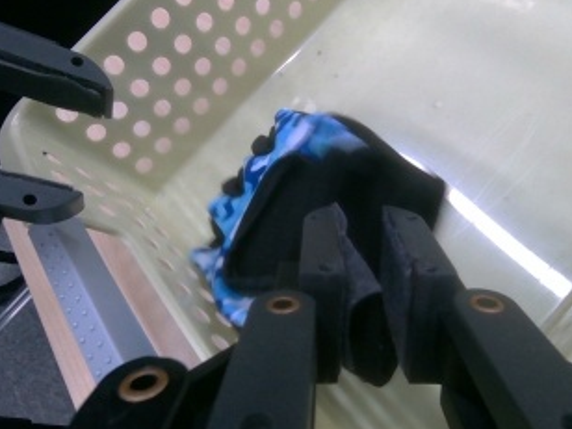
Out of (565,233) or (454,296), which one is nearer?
(454,296)

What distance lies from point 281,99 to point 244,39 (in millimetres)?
37

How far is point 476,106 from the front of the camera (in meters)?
0.180

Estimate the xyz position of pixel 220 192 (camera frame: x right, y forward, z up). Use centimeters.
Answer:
(-3.5, 22.6, 1.2)

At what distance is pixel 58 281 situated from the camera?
131 millimetres

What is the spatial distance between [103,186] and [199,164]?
0.055 metres

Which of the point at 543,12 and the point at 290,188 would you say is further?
the point at 543,12

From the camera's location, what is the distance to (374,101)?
205 mm

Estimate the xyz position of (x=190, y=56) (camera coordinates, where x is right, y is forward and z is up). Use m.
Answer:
(-0.048, 0.209, 0.080)

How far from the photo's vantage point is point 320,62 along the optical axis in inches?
9.06

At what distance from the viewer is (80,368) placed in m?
0.227

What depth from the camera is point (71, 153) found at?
20.1 cm

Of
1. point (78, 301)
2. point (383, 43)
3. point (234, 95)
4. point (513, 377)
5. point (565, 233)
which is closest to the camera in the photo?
point (513, 377)

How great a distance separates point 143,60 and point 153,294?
0.387 feet

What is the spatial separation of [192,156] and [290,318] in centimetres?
19.4

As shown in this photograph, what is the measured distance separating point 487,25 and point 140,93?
0.177 meters

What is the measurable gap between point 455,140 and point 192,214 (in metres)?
0.143

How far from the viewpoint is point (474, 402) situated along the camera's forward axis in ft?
0.192

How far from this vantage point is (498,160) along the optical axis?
16.6 centimetres

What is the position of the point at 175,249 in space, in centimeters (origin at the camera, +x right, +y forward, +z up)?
(-5.4, 20.5, -1.7)

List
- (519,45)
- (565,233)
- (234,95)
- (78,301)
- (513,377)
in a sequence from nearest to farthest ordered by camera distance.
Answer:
(513,377), (78,301), (565,233), (519,45), (234,95)

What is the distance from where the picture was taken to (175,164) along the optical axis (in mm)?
241

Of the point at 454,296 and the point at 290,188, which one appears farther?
the point at 290,188
